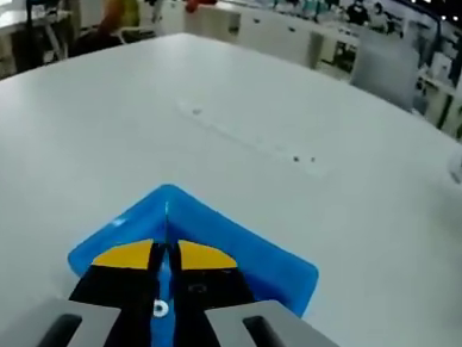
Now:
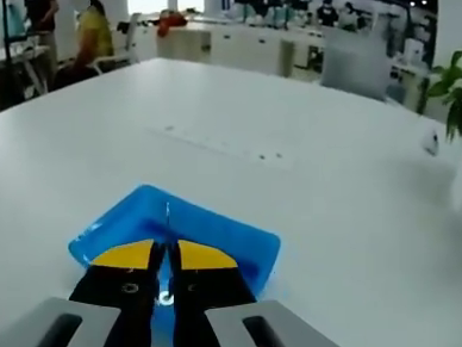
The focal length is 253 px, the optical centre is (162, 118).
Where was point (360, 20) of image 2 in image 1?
[390, 25]
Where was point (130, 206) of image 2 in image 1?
[149, 207]
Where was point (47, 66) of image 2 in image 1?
[69, 31]
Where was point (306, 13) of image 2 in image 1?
[337, 8]
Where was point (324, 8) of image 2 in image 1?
[355, 6]
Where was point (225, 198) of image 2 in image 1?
[252, 203]
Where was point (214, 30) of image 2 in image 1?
[244, 12]
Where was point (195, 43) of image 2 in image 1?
[224, 23]
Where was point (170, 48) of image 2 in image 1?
[198, 25]
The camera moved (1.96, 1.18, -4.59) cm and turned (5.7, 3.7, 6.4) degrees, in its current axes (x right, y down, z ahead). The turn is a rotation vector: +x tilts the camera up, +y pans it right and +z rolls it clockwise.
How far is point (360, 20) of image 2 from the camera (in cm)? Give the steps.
Match in image 1: (390, 25)
Lens distortion: too large to triangulate
Depth ~ 358.3 cm
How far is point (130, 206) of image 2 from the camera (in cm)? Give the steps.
Match in image 1: (149, 207)
Lens distortion: too large to triangulate
Depth ~ 26.9 cm
